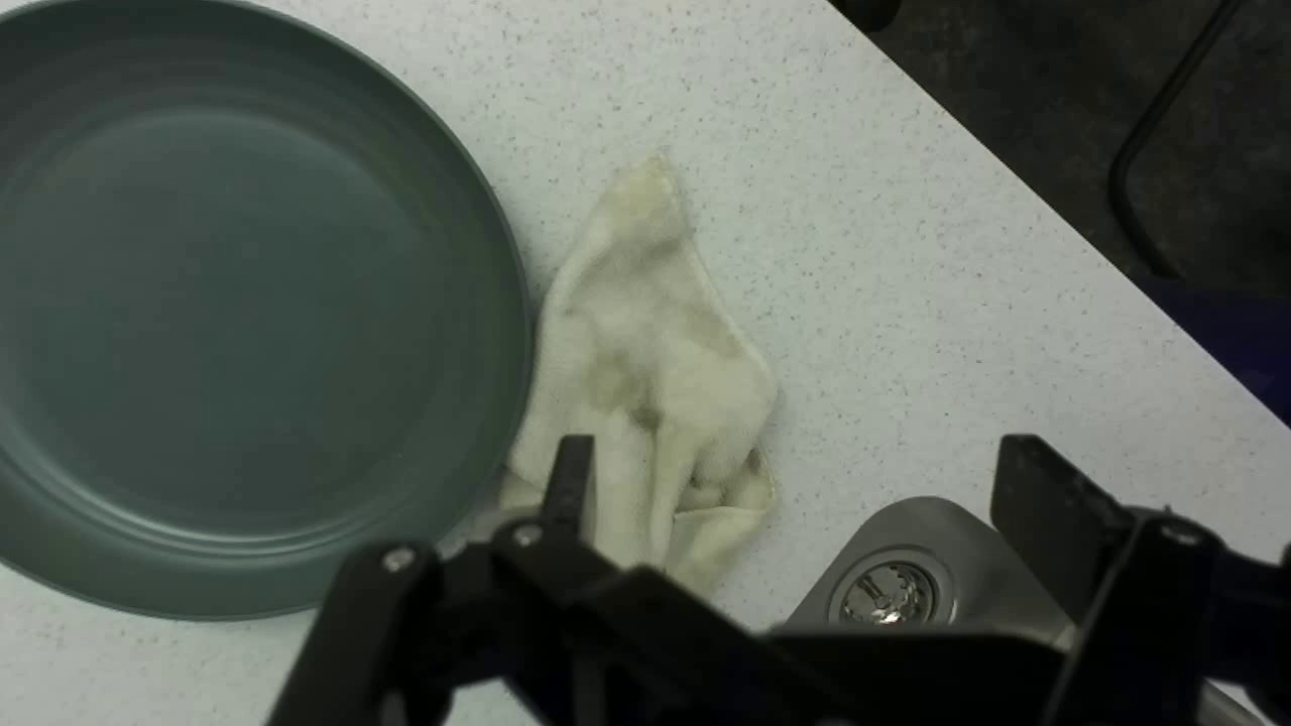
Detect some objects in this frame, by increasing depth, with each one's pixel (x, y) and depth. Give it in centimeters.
dark green plate: [264, 317]; 32.3 cm
white cloth: [638, 352]; 34.2 cm

